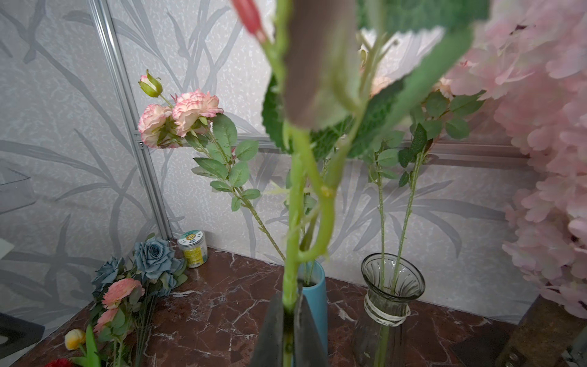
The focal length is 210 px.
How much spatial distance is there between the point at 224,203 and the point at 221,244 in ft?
0.57

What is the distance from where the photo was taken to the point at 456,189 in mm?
460

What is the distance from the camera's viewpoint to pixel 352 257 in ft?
2.00

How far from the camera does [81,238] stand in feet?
1.99

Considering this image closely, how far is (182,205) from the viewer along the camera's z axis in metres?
0.78

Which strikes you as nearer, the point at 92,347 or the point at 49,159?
the point at 92,347

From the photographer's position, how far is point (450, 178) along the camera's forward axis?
1.499 ft

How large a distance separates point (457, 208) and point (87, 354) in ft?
2.87

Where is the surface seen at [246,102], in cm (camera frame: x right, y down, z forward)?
(-10.9, -20.8, 55.5)

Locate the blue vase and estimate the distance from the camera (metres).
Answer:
[317, 286], 0.339 metres

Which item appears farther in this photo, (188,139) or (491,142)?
(491,142)

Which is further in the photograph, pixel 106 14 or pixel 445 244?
pixel 106 14

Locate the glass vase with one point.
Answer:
[392, 286]

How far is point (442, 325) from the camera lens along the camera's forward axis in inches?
19.38

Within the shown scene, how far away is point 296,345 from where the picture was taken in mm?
66

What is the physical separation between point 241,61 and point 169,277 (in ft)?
1.91

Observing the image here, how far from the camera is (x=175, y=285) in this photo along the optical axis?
0.60m

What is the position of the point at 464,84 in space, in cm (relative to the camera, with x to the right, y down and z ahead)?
(18.5, -9.7, 21.3)

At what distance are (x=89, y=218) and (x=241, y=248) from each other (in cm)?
46.7
